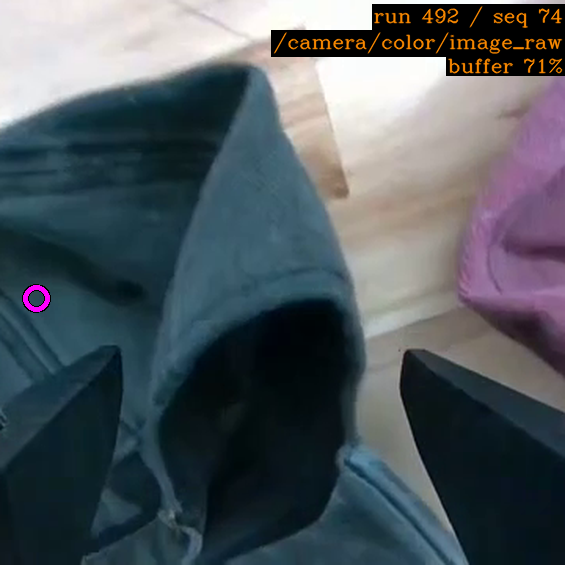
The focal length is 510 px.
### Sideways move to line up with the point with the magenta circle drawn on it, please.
Left: 6.1 cm.

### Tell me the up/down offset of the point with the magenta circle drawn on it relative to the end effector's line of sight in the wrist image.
Up: 0.6 cm.

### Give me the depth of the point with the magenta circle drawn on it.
13.5 cm.

